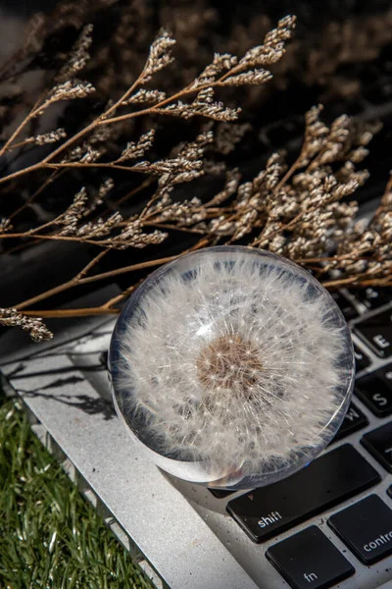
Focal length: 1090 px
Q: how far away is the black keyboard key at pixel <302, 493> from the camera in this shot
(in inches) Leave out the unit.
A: 12.1
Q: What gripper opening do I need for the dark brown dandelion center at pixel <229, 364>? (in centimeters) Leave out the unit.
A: 1.6
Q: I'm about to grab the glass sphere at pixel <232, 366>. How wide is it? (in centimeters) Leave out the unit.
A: 6.4
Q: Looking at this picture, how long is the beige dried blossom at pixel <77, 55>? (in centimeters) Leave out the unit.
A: 1.8
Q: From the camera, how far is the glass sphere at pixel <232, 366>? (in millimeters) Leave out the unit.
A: 280
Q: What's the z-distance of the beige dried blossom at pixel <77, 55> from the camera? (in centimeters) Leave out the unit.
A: 31.1
